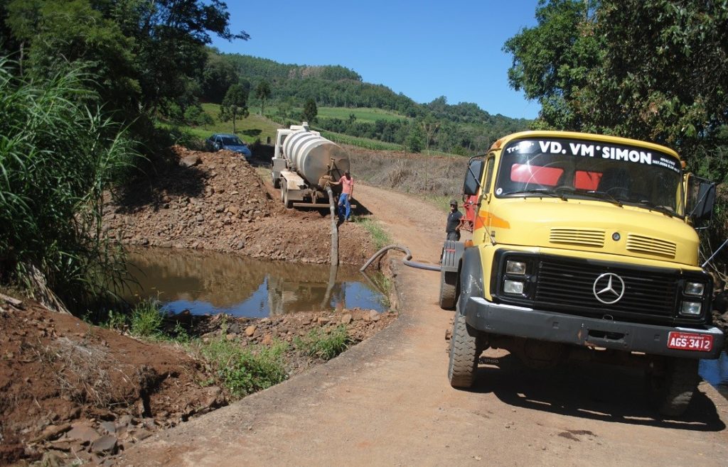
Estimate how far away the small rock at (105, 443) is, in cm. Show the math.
Opposite edges: (90, 445), (117, 445)
True size ≈ 19.5 cm
Size in pixels = 117 - 90 = 27 px
Focal length ≈ 640 px
Distance from the camera = focal length * true size / size in pixels = 640 * 19.5 / 27 = 462.2 cm
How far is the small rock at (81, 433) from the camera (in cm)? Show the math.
Opposite edges: (66, 434), (100, 434)
True size ≈ 26.2 cm
Size in pixels = 100 - 66 = 34 px
Distance from the camera = focal length * true size / size in pixels = 640 * 26.2 / 34 = 493.2 cm
